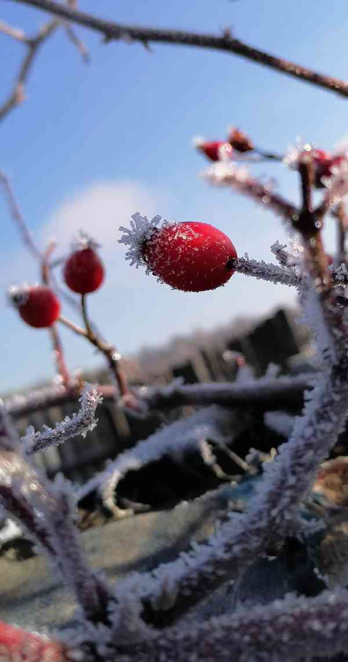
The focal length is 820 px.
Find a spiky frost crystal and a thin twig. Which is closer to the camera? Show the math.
Spiky frost crystal: pixel (137, 237), depth ≈ 13.4 cm
Thin twig: pixel (180, 396), depth ≈ 25.4 cm
Compare the depths: 13.4 < 25.4
Answer: spiky frost crystal
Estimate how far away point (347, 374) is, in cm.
12.6
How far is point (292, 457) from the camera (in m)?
0.13
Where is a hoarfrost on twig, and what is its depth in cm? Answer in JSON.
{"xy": [66, 425], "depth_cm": 13.5}
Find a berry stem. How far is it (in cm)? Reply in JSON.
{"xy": [53, 327], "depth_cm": 26.4}
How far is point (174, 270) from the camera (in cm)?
13.8
